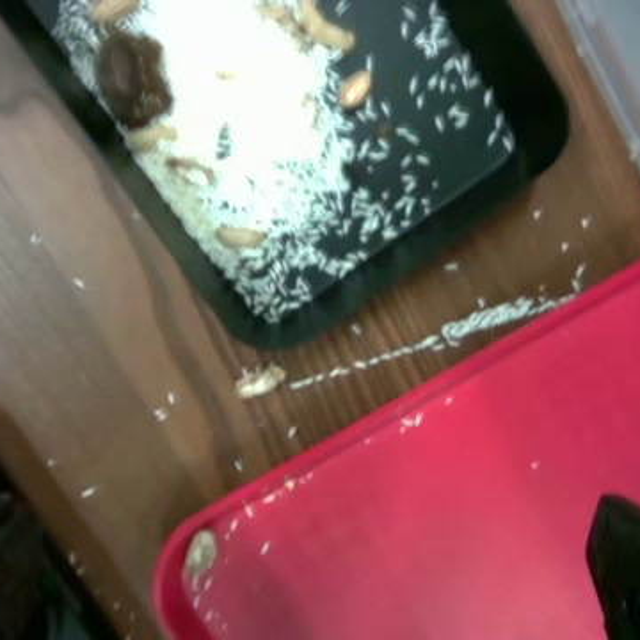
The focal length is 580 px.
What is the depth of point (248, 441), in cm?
31.2
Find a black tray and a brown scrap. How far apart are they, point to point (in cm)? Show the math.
Black tray: pixel (491, 160), depth ≈ 29.9 cm
Brown scrap: pixel (260, 377), depth ≈ 30.7 cm
Difference in the image plane ≈ 16.5 cm
Depth difference = 30.7 - 29.9 = 0.8 cm
Total distance = √(difference in the image plane² + depth difference²) = √(16.5² + 0.8²) = 16.5 cm
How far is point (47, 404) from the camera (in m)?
0.302
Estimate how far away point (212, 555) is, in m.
0.313
